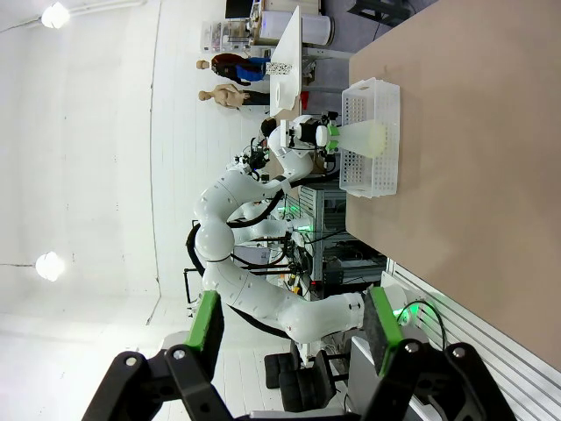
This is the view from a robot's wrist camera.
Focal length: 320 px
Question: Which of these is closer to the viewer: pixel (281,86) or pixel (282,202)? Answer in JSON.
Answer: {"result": "pixel (281,86)"}

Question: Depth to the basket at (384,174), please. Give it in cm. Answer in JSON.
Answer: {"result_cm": 72}

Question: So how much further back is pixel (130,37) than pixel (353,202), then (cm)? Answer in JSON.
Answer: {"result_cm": 322}

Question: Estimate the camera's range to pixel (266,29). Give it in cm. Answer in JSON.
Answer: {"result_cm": 323}

